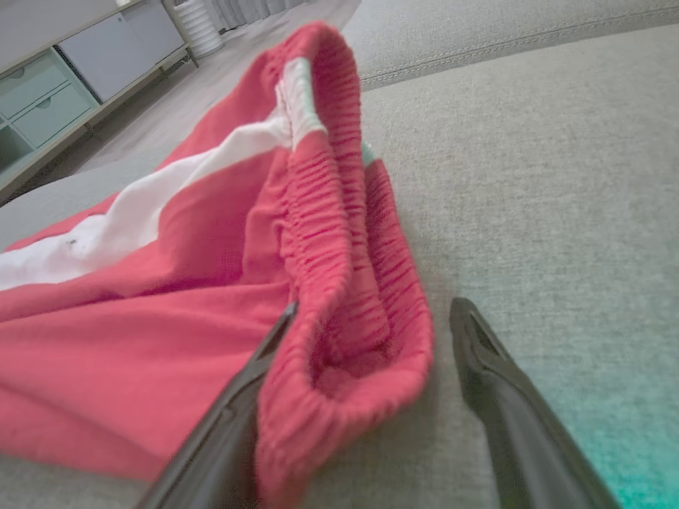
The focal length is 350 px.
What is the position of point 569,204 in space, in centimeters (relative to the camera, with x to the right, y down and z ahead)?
(7.3, -1.6, 10.5)

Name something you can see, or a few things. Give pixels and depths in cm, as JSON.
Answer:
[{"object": "pale cabinet", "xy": [15, 98], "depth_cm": 170.3}, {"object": "elastic waistband", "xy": [339, 212], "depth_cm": 9.2}]

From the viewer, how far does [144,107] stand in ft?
7.921

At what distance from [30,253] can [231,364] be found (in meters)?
0.146

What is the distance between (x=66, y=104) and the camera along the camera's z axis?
190.4 cm

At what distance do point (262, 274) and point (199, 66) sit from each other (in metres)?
3.129

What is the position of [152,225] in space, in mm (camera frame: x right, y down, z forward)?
(-70, -11, 139)

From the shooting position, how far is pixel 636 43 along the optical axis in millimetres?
179

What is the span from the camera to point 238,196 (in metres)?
0.116

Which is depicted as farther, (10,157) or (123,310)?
(10,157)

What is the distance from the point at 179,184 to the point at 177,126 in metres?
1.947

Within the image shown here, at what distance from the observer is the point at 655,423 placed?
6.0 centimetres

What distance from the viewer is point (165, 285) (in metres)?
0.123

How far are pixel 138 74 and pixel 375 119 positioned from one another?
2607mm

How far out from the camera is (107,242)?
145 mm

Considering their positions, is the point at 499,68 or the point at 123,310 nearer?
the point at 123,310

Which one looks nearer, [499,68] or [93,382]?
[93,382]

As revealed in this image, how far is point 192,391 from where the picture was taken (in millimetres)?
94
